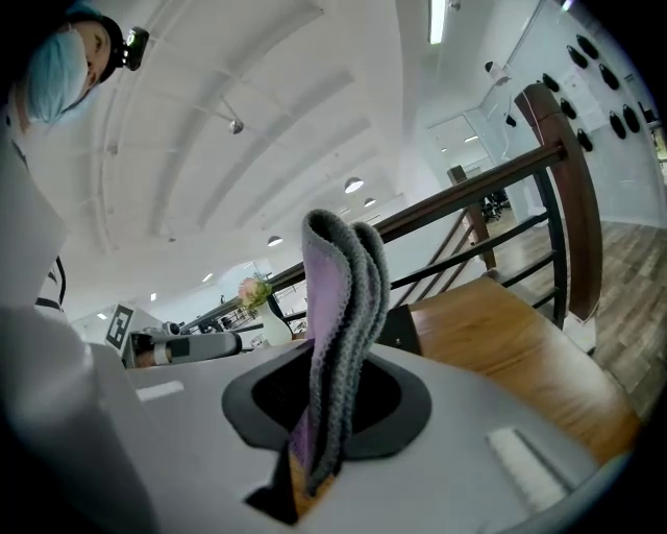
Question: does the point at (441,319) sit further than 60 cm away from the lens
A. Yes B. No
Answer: B

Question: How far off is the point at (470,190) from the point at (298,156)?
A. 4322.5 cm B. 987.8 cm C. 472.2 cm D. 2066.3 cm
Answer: C

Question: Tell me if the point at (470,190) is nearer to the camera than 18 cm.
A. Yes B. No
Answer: B

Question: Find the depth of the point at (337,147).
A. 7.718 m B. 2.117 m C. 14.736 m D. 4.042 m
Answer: D

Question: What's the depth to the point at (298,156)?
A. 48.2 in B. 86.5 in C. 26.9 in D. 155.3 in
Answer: D

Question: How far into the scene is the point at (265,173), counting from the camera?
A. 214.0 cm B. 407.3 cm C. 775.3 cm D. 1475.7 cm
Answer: B

